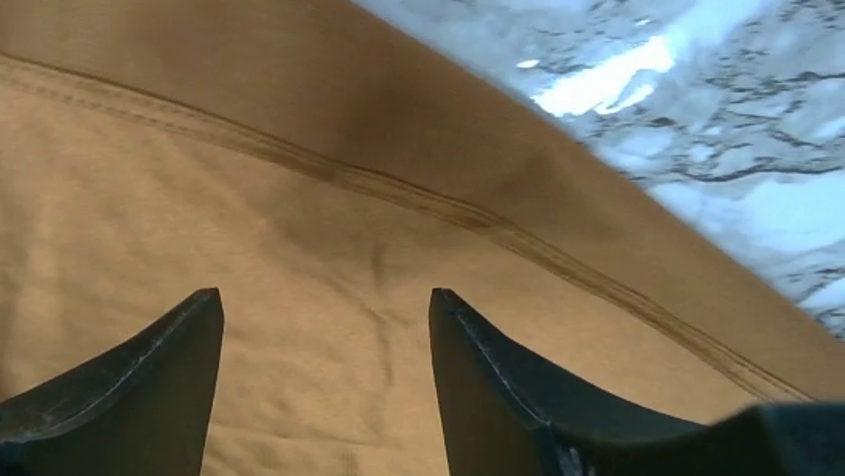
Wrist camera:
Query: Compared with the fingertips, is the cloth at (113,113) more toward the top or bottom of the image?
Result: top
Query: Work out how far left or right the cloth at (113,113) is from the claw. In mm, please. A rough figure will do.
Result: left: 55
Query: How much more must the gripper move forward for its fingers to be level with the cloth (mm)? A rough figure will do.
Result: 44
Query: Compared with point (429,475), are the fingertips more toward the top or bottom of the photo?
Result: top
